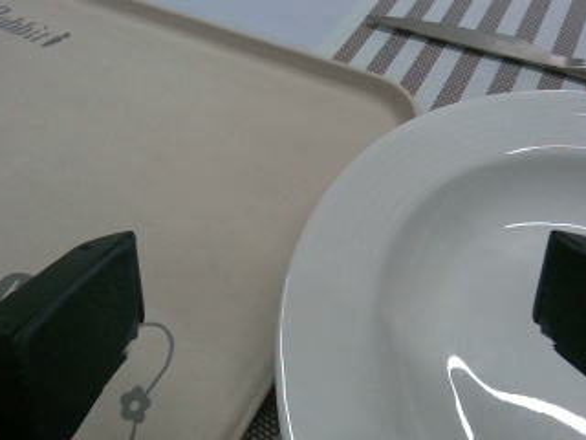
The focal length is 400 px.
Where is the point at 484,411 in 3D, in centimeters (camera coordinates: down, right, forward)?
(6.3, 6.3, 12.9)

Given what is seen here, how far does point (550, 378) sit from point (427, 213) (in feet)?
0.228

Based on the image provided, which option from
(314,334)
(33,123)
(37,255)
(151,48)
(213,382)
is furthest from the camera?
(151,48)

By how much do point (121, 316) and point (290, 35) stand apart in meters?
0.224

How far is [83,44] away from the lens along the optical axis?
0.262 m

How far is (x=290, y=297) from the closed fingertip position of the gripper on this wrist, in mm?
25

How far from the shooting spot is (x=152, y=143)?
0.211m

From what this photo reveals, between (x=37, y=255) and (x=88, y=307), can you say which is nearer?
(x=88, y=307)

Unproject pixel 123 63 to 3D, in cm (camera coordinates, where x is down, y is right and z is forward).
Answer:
(-9.8, -10.6, 24.9)

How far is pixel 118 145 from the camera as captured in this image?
212 millimetres

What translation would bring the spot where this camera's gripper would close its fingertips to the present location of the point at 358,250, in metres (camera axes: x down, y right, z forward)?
(0.002, 0.012, 0.026)

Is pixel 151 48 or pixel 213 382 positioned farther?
pixel 151 48

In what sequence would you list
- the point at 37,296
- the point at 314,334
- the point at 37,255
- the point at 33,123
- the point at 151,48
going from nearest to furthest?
the point at 37,296 < the point at 314,334 < the point at 37,255 < the point at 33,123 < the point at 151,48

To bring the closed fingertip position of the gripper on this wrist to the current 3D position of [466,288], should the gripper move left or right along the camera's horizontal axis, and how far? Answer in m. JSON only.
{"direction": "right", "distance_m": 0.055}

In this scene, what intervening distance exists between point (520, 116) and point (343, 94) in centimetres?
9.1

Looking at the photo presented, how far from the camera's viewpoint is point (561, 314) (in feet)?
0.273

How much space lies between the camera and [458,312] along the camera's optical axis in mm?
145

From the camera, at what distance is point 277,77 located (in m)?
0.231

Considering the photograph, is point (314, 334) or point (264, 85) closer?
point (314, 334)

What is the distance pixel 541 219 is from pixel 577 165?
2.5 centimetres

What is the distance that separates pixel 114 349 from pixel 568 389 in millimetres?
142

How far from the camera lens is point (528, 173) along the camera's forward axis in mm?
159

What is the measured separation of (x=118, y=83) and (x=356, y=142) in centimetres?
14.8

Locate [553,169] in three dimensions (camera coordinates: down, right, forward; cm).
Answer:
(-2.0, 10.5, 15.8)

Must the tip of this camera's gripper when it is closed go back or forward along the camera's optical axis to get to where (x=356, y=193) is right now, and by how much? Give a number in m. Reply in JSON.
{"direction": "forward", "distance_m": 0.035}

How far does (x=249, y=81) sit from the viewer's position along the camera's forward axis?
0.231 meters

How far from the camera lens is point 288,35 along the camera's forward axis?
255 millimetres
